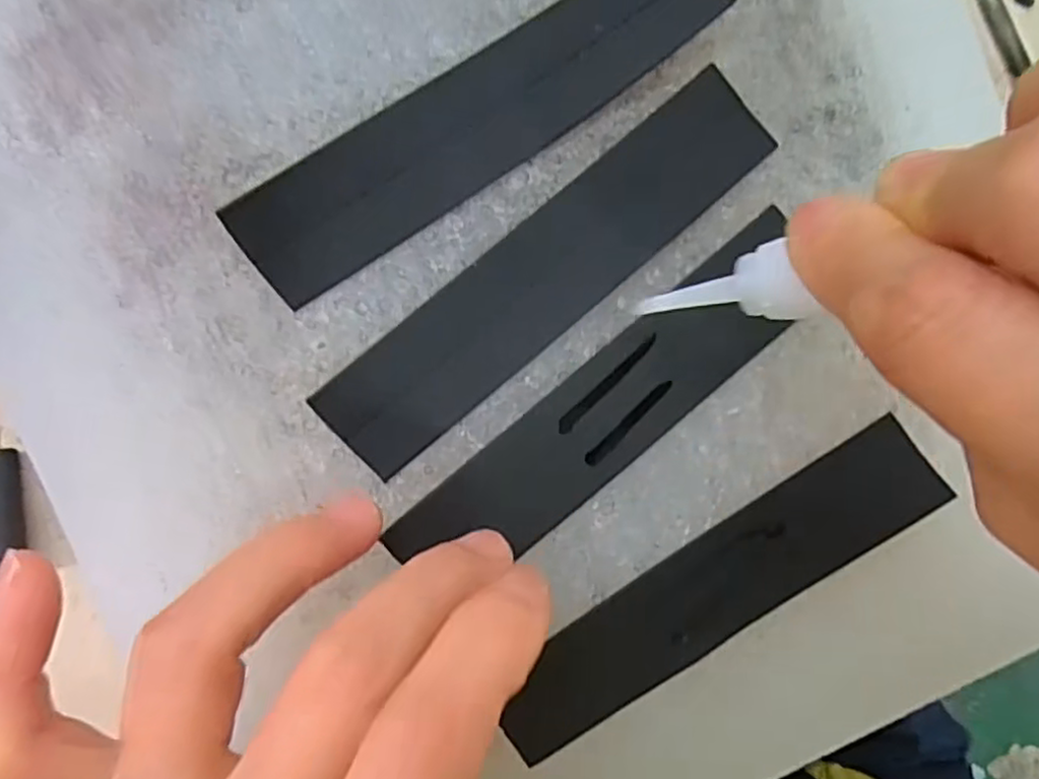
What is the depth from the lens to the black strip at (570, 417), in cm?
17.3
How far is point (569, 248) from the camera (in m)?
0.17
